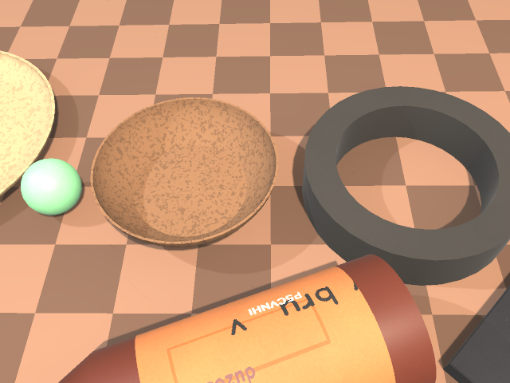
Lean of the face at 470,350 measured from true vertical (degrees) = 90
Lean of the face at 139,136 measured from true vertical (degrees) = 37
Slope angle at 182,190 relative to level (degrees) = 0
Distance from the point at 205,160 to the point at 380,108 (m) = 0.10
